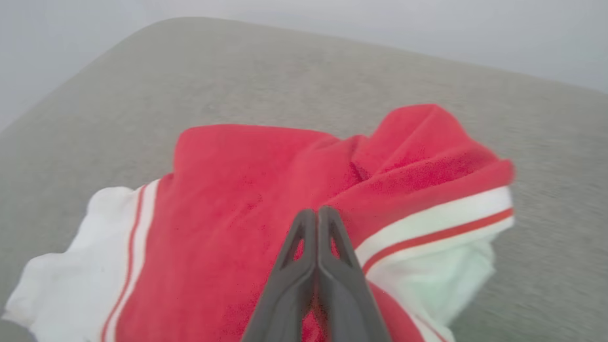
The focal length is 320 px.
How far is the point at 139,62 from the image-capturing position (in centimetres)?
42.9

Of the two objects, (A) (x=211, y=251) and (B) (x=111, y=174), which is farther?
(B) (x=111, y=174)

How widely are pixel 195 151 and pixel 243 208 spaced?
0.071m

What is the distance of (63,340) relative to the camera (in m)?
0.221

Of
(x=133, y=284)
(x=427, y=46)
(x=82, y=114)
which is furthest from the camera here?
(x=427, y=46)

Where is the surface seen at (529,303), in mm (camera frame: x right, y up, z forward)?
(123, -72, 174)

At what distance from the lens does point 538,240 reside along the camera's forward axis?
7.57 inches

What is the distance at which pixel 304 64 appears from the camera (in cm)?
34.9

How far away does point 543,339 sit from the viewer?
16.4 centimetres

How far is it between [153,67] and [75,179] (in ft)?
0.575

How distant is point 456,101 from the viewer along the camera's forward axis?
27.5 cm

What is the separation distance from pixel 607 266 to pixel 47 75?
1093 mm

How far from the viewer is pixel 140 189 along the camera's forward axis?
0.883 ft

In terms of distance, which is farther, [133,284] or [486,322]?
[133,284]

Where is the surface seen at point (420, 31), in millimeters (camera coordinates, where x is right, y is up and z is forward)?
(173, 208, 472)

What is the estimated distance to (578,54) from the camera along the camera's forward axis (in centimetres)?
37.8

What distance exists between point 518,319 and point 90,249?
293 millimetres

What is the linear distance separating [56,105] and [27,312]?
275 mm

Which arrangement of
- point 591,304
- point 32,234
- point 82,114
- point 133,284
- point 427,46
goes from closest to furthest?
point 591,304 < point 133,284 < point 32,234 < point 82,114 < point 427,46

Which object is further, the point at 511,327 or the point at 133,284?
the point at 133,284

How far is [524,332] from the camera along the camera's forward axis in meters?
0.168

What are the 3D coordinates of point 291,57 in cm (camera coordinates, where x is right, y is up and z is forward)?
(-1.4, 12.9, 36.3)

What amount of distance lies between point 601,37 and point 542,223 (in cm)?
30.9
